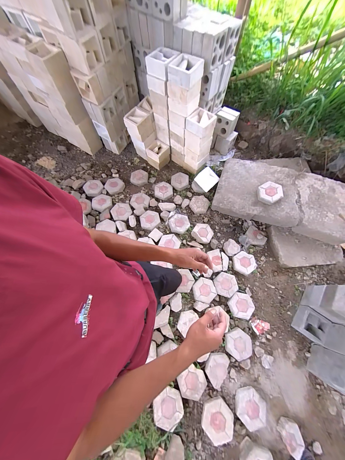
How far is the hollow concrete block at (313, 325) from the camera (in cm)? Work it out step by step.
Endpoints: (295, 314), (326, 334)
Actual size ≈ 30.9 cm
Size in pixels = sqrt((326 - 295)^2 + (334 - 314)^2) = 37 px
Focal length ≈ 160 px
Depth = focal length * actual size / size in pixels = 160 * 30.9 / 37 = 133.6 cm
